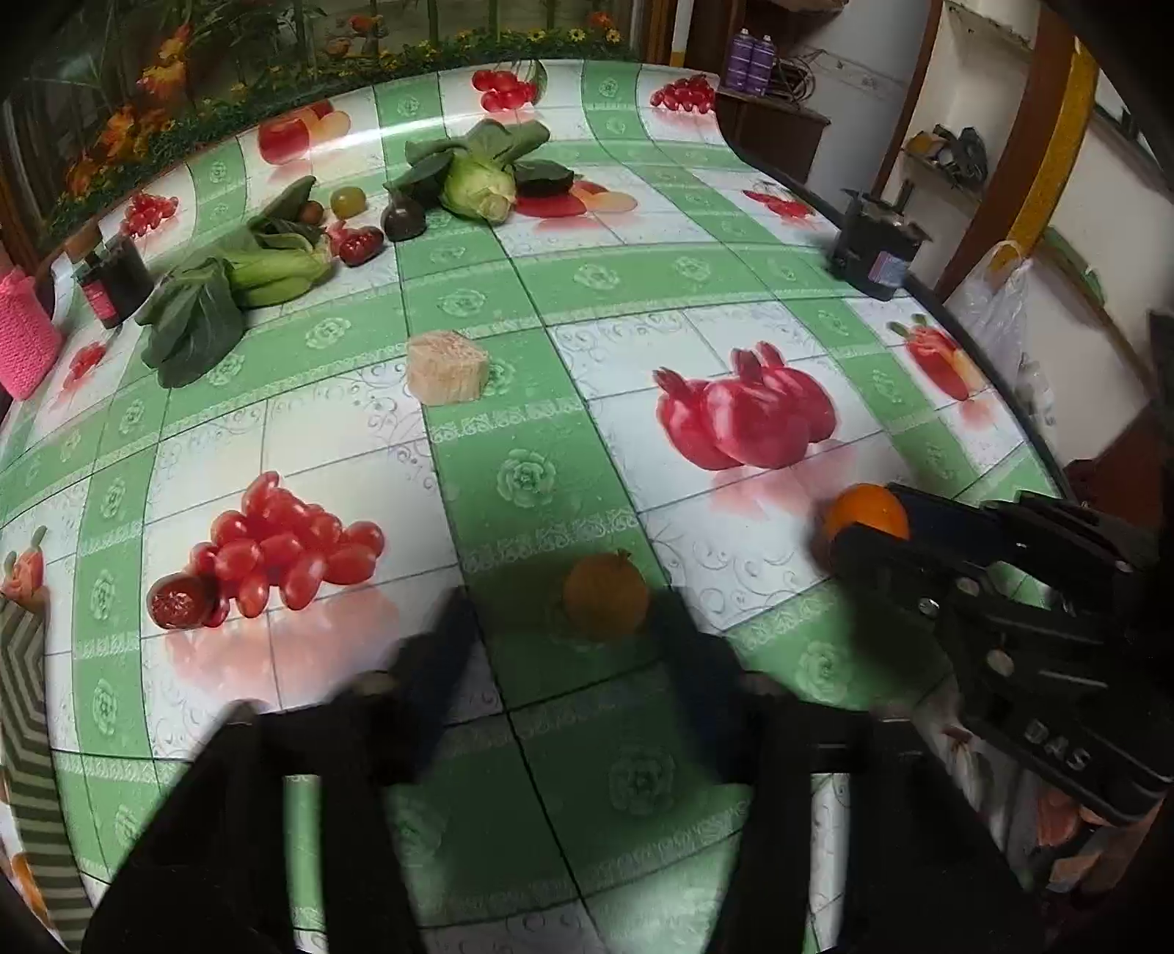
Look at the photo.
The real width of the brown round fruit at (605, 591) is roughly 23 mm.
A string stretched from the brown round fruit at (605, 591) to the orange at (870, 505) would measure 90 mm.
